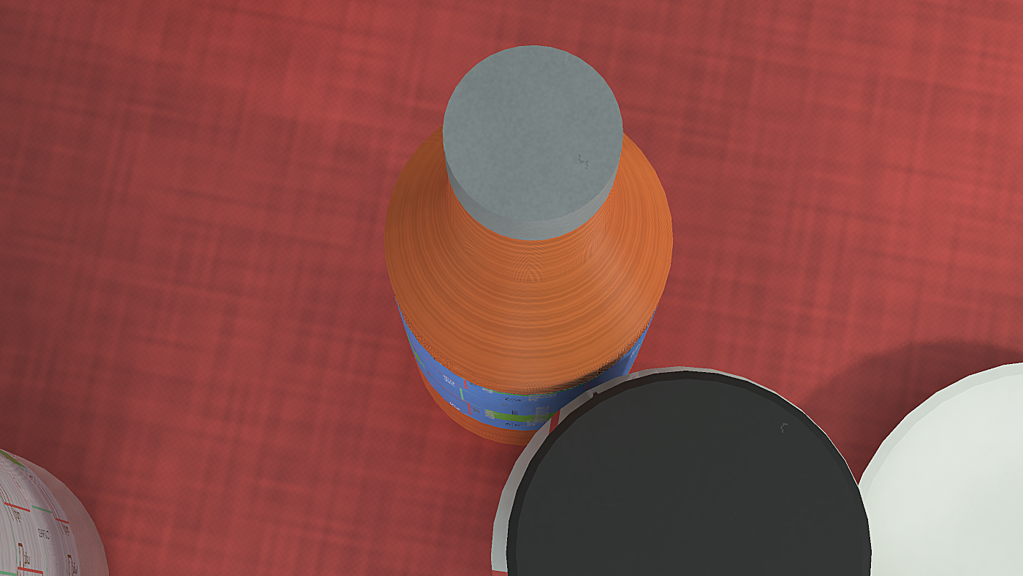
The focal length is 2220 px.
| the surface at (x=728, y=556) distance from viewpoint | 452 mm. |
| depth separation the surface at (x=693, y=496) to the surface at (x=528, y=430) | 97 mm. |
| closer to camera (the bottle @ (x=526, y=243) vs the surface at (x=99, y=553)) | The bottle @ (x=526, y=243). |
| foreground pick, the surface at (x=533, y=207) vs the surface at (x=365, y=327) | The surface at (x=533, y=207). |
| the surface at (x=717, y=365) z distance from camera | 594 mm. |
